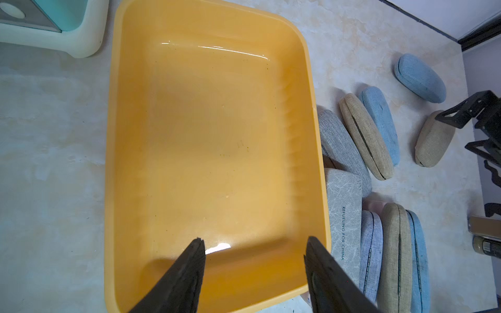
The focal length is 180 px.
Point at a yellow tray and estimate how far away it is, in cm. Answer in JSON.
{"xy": [214, 166], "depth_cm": 25.9}
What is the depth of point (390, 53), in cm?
44.1
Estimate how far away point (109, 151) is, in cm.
16.6
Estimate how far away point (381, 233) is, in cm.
27.4
